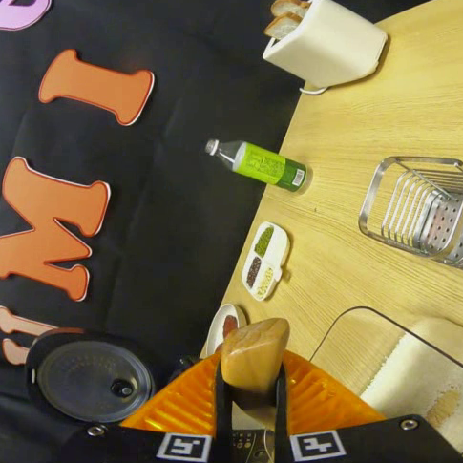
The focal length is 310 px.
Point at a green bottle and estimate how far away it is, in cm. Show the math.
Location: (250, 159)
Edge pixels: (206, 145), (306, 179)
Size in pixels = √((306 − 206)² + (179 − 145)²) = 106 px
Actual size ≈ 20.0 cm
Depth = focal length × actual size / size in pixels = 310 × 20.0 / 106 = 58.5 cm
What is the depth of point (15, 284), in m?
0.726
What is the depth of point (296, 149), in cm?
69.2
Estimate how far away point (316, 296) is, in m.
0.461
